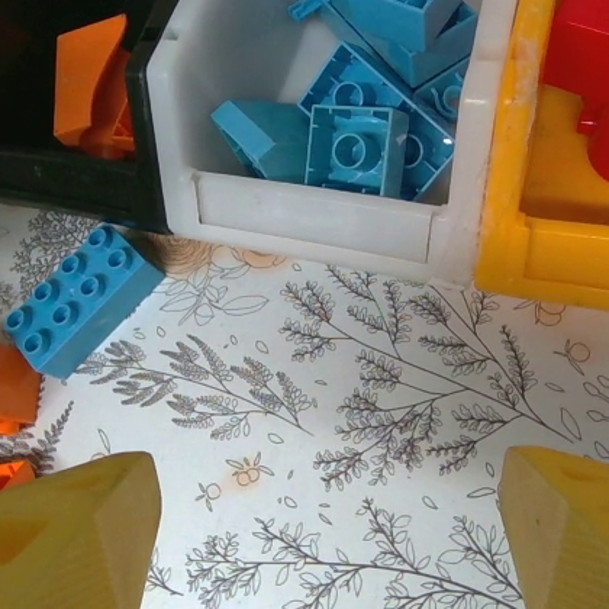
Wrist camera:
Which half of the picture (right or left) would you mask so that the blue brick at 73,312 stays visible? right
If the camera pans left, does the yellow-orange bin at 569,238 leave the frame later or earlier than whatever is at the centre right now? earlier
